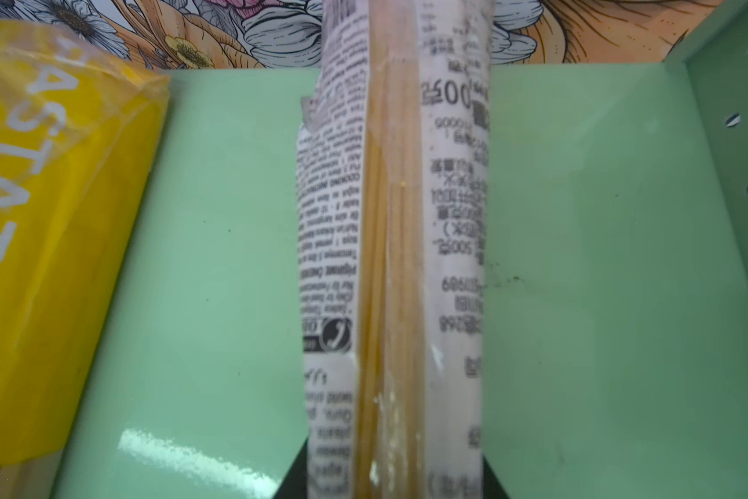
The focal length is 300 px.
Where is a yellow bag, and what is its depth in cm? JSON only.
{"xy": [70, 111], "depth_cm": 11.1}
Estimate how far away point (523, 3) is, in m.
0.263
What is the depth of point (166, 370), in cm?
11.3
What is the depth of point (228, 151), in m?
0.134
